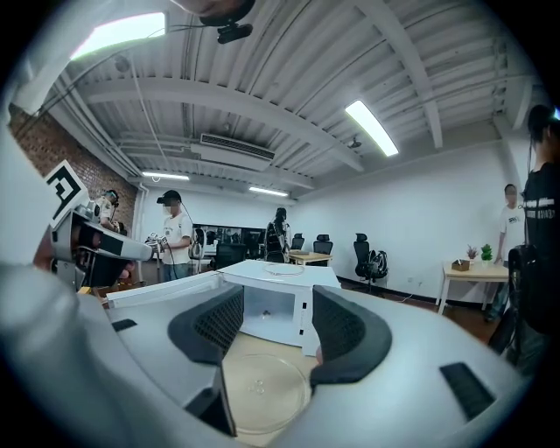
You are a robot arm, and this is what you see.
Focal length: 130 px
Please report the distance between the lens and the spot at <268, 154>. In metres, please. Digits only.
2.395

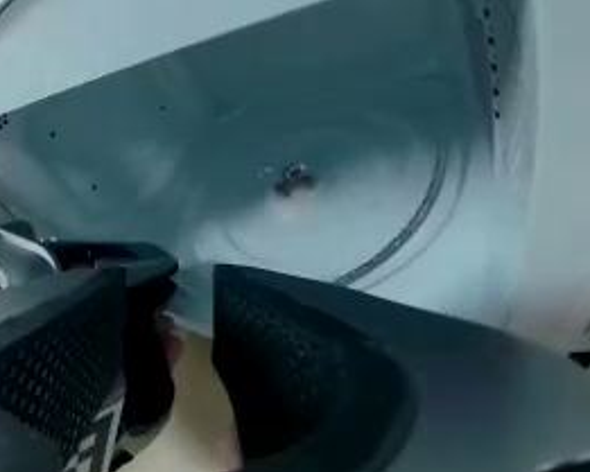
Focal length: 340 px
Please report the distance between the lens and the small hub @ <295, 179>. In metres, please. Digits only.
0.302

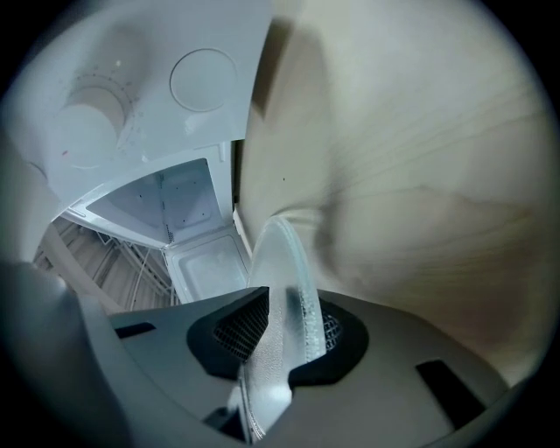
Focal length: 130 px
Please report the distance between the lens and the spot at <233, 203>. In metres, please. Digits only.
0.298

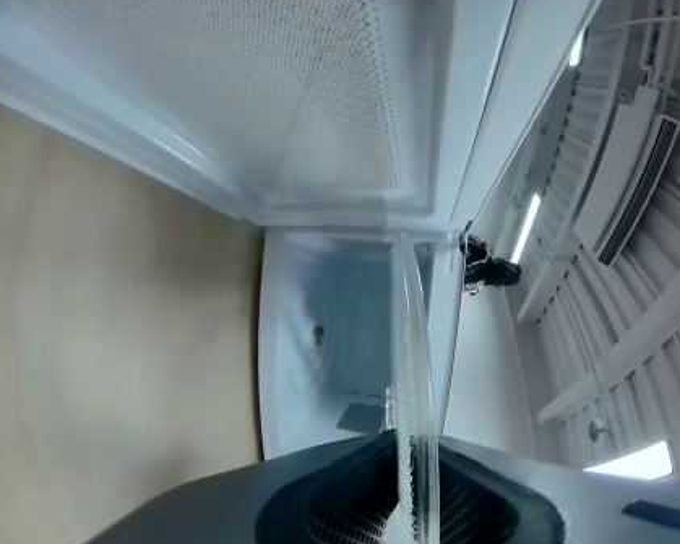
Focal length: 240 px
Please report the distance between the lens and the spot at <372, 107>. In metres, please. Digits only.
0.108

